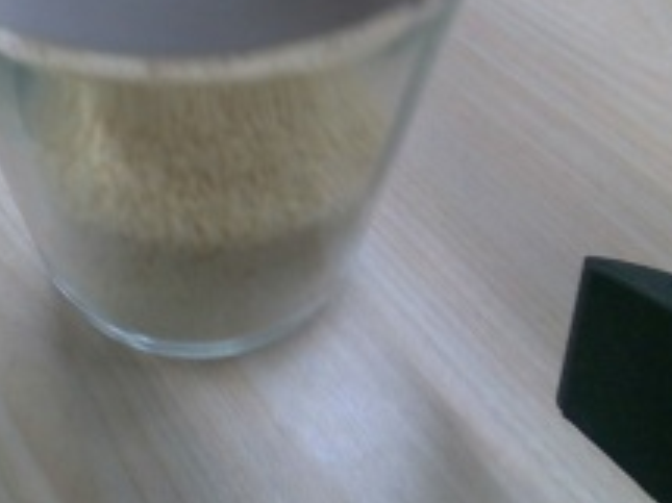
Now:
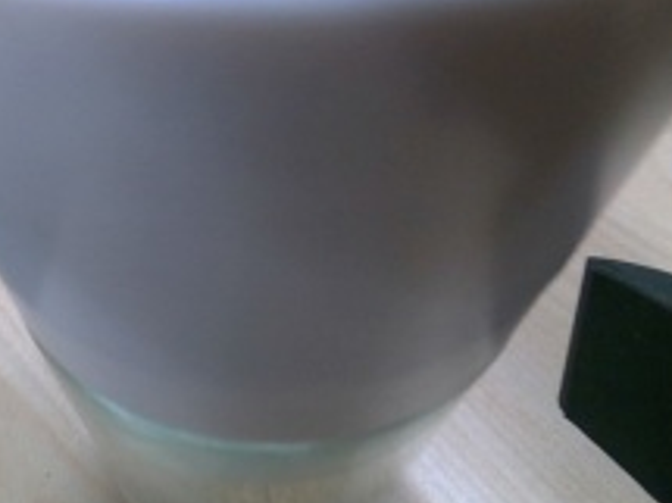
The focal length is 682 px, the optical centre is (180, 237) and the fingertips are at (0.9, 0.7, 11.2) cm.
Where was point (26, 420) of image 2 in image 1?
out of view
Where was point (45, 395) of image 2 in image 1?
out of view
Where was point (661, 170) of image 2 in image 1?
[633, 4]
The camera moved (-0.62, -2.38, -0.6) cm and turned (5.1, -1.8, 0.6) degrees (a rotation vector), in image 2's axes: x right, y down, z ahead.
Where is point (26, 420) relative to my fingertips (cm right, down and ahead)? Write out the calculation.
Match in image 1: out of view, so can't triangulate
Estimated depth ~ 12.9 cm
Right of the camera = (x - centre x) * depth / focal length = (26 - 180) * 12.9 / 682 = -2.9 cm
Down from the camera = (y - centre y) * depth / focal length = (420 - 237) * 12.9 / 682 = 3.5 cm
Offset = (right, down, depth) - fingertips = (-2.9, 3.5, 12.9) - (0.9, 0.7, 11.2) = (-3.8, 2.8, 1.7) cm
Between the fingers? no
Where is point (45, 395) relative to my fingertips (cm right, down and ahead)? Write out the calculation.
Match in image 1: out of view, so can't triangulate
Estimated depth ~ 13.2 cm
Right of the camera = (x - centre x) * depth / focal length = (45 - 180) * 13.2 / 682 = -2.6 cm
Down from the camera = (y - centre y) * depth / focal length = (395 - 237) * 13.2 / 682 = 3.1 cm
Offset = (right, down, depth) - fingertips = (-2.6, 3.1, 13.2) - (0.9, 0.7, 11.2) = (-3.5, 2.4, 2.0) cm
Between the fingers? no
